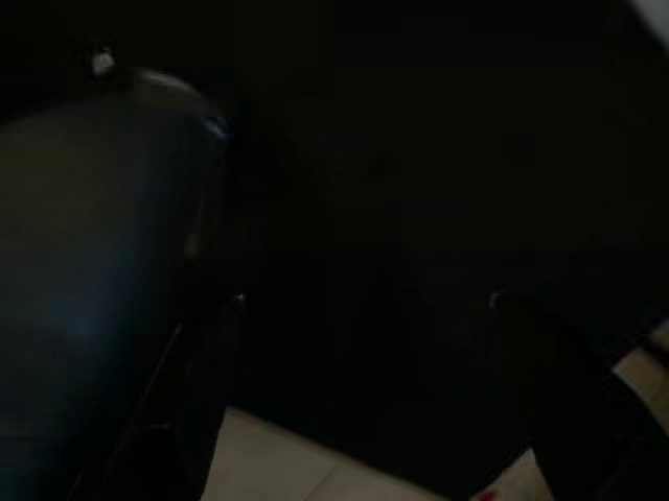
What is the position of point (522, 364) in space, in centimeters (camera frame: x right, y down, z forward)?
(4.1, 2.6, 9.0)

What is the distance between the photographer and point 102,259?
9.2cm

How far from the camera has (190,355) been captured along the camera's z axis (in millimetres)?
74

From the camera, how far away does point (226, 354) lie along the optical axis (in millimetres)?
93

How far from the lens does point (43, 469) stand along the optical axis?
0.071 m

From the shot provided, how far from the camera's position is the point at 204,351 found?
0.260 feet

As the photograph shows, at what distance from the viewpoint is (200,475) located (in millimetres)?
78

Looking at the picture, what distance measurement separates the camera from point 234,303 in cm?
9.8

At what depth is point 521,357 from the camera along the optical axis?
0.298ft

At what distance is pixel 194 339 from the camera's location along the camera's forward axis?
77 mm
